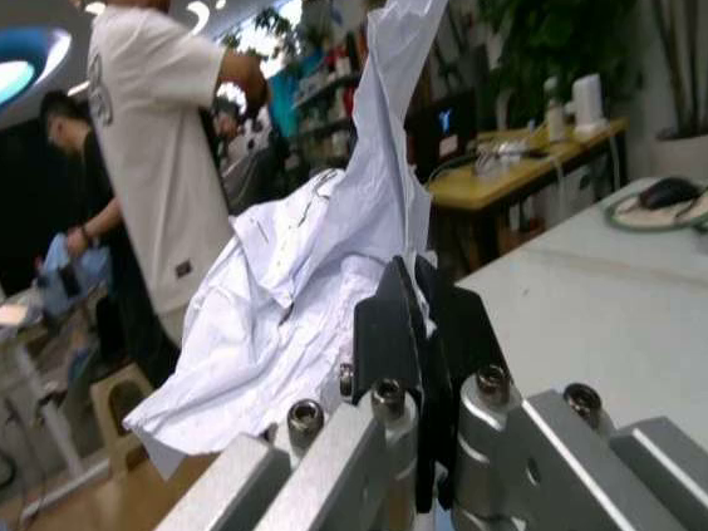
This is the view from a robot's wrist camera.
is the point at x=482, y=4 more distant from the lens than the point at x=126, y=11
yes

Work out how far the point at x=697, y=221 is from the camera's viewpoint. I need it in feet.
approx. 2.4 ft

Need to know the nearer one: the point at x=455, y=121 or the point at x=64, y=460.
the point at x=455, y=121

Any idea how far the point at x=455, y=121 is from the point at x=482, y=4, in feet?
approx. 4.5 ft

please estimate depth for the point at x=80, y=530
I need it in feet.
approx. 6.2 ft

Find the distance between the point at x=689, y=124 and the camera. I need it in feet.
approx. 7.0 ft

